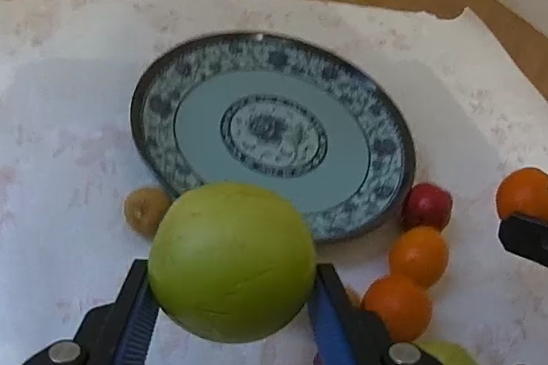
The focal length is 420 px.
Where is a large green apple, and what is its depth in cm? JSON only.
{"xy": [233, 254], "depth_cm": 9.9}
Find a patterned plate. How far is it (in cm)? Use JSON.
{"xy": [279, 114], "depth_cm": 27.6}
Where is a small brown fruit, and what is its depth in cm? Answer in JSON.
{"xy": [145, 204], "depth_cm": 19.9}
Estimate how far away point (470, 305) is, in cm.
21.1
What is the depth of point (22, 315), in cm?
17.2
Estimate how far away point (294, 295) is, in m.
0.104
